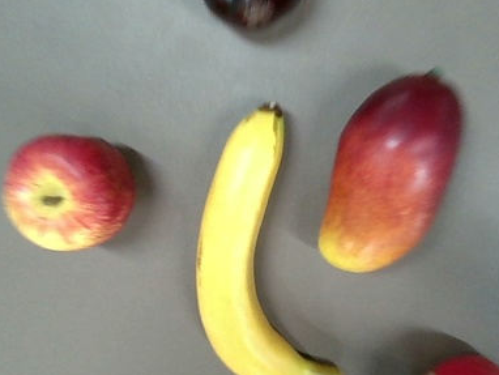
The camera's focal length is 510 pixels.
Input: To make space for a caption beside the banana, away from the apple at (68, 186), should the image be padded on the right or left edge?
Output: Right
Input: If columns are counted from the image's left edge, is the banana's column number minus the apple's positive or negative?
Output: Positive
